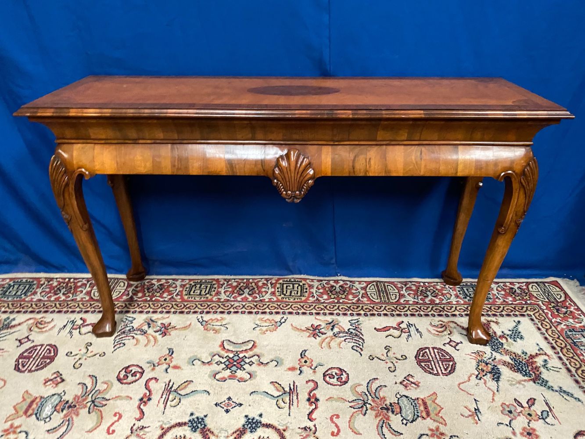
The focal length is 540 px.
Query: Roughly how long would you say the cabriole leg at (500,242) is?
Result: 0.56 metres
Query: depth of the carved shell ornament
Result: 1.45 metres
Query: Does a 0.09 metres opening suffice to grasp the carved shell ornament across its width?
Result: no
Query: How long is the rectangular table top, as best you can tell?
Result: 1.52 metres
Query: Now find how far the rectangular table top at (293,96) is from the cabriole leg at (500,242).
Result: 0.75 metres
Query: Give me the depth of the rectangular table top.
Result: 1.48 metres
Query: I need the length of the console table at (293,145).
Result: 1.49 metres
